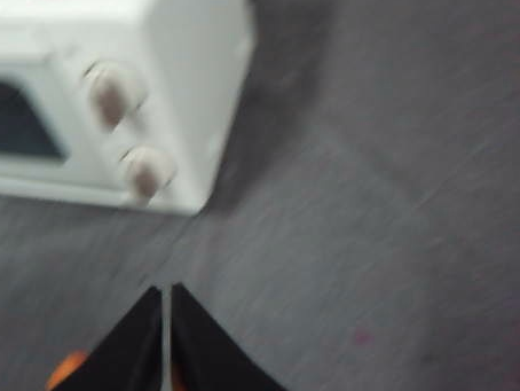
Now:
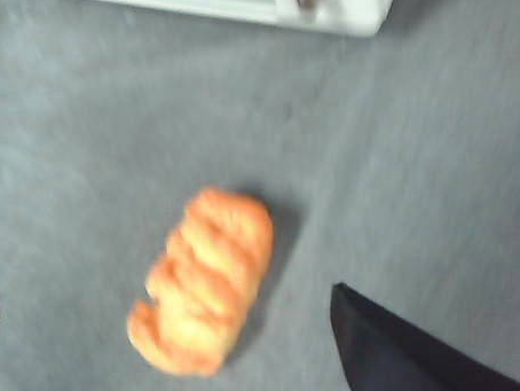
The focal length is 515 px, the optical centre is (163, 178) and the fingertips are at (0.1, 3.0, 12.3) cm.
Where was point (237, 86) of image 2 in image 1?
[97, 260]
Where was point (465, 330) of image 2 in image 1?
out of view
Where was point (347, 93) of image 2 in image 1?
[188, 261]
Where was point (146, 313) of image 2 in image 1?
out of view
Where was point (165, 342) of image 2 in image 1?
out of view
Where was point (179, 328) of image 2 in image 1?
out of view
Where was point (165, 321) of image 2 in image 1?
out of view
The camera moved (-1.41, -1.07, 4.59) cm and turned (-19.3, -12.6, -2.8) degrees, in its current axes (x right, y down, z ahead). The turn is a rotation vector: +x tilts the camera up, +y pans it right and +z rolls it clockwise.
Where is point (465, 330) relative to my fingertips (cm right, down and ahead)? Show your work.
Match in image 1: out of view, so can't triangulate
Estimated depth ≈ 26.1 cm
Right of the camera = (x - centre x) × depth / focal length = (465 - 163) × 26.1 / 515 = 15.3 cm
Down from the camera = (y - centre y) × depth / focal length = (330 - 178) × 26.1 / 515 = 7.7 cm
Offset = (right, down, depth) - fingertips = (15.3, 7.7, 26.1) - (0.1, 3.0, 12.3) = (15.2, 4.7, 13.8) cm
Is that point where the fingertips would close? no
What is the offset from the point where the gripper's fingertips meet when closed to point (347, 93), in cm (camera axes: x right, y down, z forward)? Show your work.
Match in image 1: (188, 261)
Lens distortion: small
Corrected for the turn = (188, 261) rotated by (19.3, 12.6, 2.8) degrees = (306, 89)
Disparity in x = 306 - 347 = -41 px
Pixels from centre = 306 - 163 = 143 px
Depth = (focal length × move right - pixels from centre × move ahead) / disparity = (515 × (-1.41) - 143 × 4.59) / (-41) = (-726.15 - 656.37) / (-41) = -1382.52 / (-41) = 33.7 cm
Right of the camera = (x - centre x) × depth / focal length = (347 - 163) × 33.7 / 515 = 12.0 cm
Down from the camera = (y - centre y) × depth / focal length = (93 - 178) × 33.7 / 515 = -5.6 cm
Offset = (right, down, depth) - fingertips = (12.0, -5.6, 33.7) - (0.1, 3.0, 12.3) = (11.9, -8.6, 21.4) cm
Is that point where the fingertips would close? no
